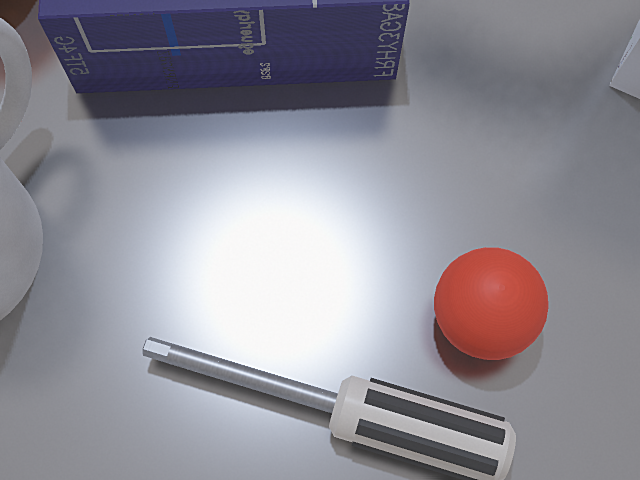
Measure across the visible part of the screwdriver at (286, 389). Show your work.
Real size ~ 14.2 cm
Opposite edges: (143, 346), (512, 457)
Apparent size = sqrt((512 - 143)**2 + (457 - 346)**2) = 385 px
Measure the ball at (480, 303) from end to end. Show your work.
Real size ~ 4.1 cm
Opposite edges: (434, 303), (547, 303)
Apparent size = 547 - 434 = 113 px
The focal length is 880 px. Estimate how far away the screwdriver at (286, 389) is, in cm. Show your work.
Depth = focal length * real size / apparent size = 880 * 14.2 / 385 = 32.5 cm
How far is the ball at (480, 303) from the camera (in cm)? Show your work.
Depth = focal length * real size / apparent size = 880 * 4.1 / 113 = 31.9 cm
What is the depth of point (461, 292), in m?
0.319
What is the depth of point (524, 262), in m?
0.325
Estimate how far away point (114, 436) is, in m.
0.338
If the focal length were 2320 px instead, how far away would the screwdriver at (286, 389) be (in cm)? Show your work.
Depth = focal length * real size / apparent size = 2320 * 14.2 / 385 = 85.6 cm
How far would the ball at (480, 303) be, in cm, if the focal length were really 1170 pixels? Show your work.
Depth = focal length * real size / apparent size = 1170 * 4.1 / 113 = 42.5 cm
